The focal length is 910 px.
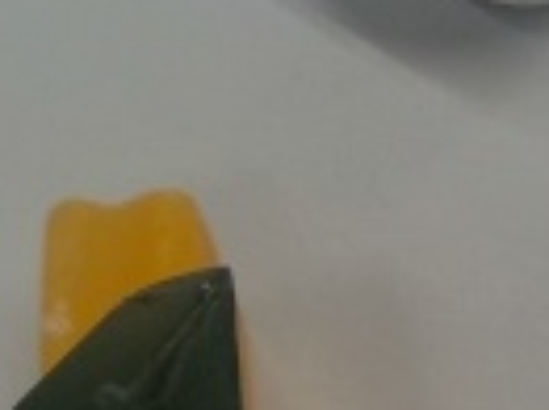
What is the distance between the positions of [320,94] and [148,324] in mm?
201

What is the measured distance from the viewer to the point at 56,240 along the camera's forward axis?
0.19 m

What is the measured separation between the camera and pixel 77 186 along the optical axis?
28.0 centimetres

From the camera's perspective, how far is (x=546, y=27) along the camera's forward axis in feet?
0.93

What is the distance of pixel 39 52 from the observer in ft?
1.01

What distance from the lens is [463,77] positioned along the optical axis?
27.9 centimetres

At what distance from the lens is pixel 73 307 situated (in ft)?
0.59

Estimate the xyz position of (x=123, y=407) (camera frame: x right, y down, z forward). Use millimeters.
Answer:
(-11, 16, 75)

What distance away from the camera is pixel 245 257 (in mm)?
258

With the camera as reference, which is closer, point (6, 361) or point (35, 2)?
point (6, 361)

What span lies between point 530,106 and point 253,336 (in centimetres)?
10.7

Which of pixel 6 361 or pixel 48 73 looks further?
pixel 48 73

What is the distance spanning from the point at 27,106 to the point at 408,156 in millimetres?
116

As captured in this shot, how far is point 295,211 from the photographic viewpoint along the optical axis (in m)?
0.26

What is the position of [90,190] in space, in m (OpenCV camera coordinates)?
(-0.050, -0.004, 0.278)

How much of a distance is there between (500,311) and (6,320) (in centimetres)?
13.1

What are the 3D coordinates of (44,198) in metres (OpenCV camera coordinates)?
(-0.063, -0.001, 0.279)

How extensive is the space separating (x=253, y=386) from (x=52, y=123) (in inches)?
4.22

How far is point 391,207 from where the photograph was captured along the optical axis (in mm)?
259

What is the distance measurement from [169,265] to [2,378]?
0.292 ft
